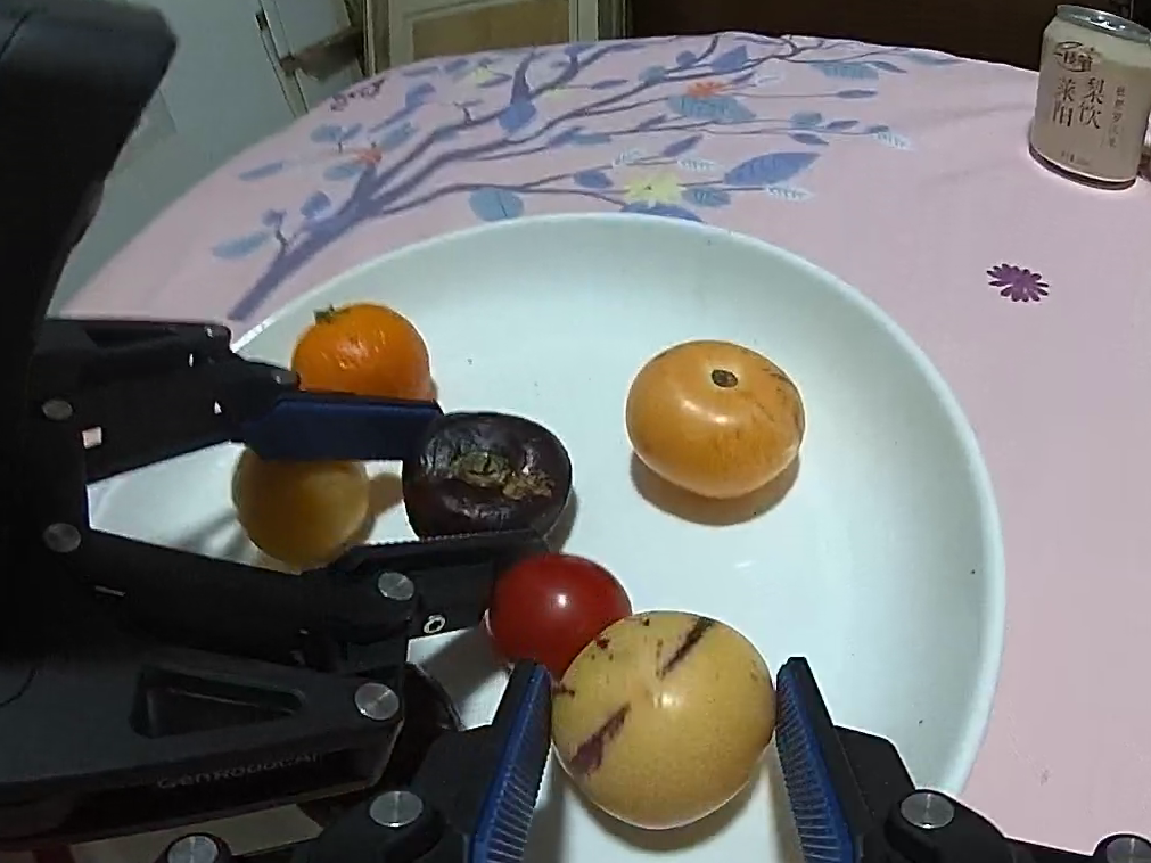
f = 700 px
Question: Find the true width of the pale yellow fruit at (663, 708). I need it in centimetres. Leave out the unit.
Answer: 3.9

Question: Which is the more distant of the can and the large orange at (353, 348)?
Answer: can

